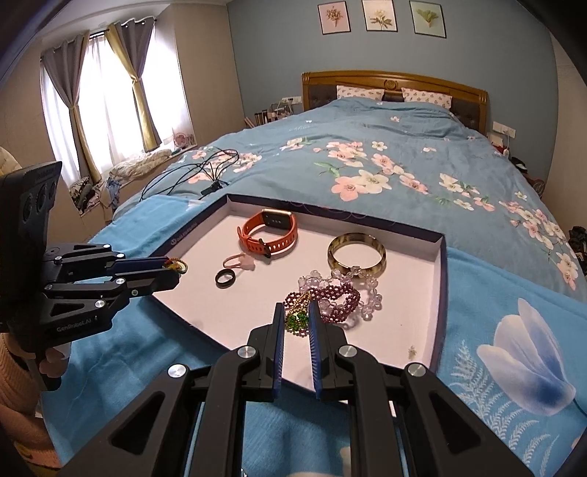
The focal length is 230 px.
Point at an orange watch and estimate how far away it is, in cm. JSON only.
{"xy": [272, 217], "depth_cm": 27.4}
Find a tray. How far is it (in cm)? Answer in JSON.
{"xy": [410, 320], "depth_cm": 16.8}
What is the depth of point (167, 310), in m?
0.178
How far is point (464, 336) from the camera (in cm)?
14.4
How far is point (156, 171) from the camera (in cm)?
179.3
